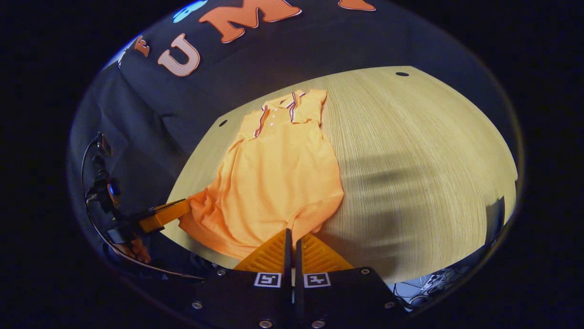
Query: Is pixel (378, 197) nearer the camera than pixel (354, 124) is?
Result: Yes
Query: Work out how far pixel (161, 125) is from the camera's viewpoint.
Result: Roughly 651 millimeters
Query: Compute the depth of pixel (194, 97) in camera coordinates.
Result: Roughly 647 millimeters
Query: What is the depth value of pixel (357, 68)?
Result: Roughly 509 millimeters
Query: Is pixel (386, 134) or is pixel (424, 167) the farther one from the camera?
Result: Pixel (386, 134)
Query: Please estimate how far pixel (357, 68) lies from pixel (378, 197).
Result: Roughly 646 millimeters
